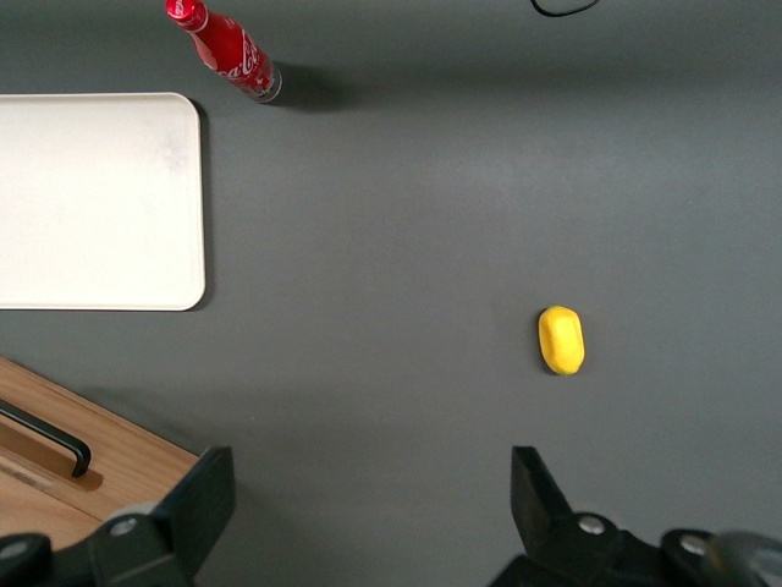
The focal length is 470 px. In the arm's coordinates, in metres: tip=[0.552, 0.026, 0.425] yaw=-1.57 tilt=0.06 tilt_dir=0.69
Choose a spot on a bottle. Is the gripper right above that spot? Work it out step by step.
Bottle: pixel (226, 48)
Where the gripper would land: (404, 308)
Error right in the picture ≈ -0.160 m
Error up in the picture ≈ 0.266 m
Picture right, in the arm's axes = (cos(yaw), sin(yaw)) = (cos(-1.57), sin(-1.57)) = (0.001, -1.000)
Picture up, in the arm's axes = (-sin(yaw), cos(yaw)) = (1.000, 0.001)
Move = error right × picture right + error up × picture up = -0.160 × (0.001, -1.000) + 0.266 × (1.000, 0.001) = (0.266, 0.160) m
Target = tip + move = (0.552, 0.026) + (0.266, 0.160) = (0.818, 0.186) m
Length of the move = √(0.266² + 0.160²) = 0.310 m
Lined up (within 0.02 m)? 0.310 ≥ 0.02, so no
